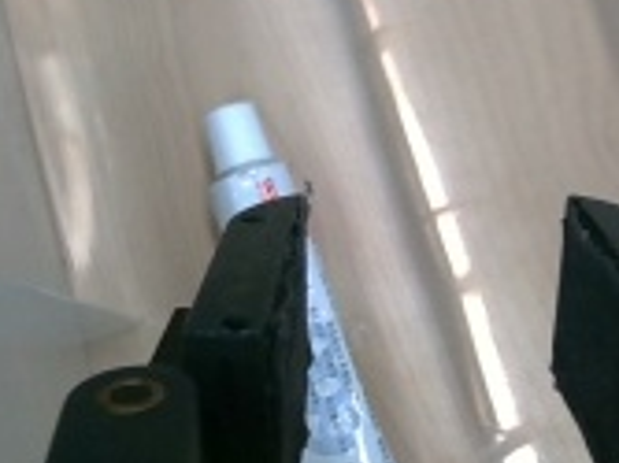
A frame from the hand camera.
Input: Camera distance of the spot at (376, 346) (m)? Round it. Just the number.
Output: 0.21
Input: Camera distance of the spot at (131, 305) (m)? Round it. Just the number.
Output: 0.22
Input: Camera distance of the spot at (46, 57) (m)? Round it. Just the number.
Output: 0.23
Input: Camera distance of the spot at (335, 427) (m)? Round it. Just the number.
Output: 0.20
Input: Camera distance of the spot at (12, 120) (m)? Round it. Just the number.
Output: 0.22
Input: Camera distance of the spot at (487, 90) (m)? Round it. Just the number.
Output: 0.22
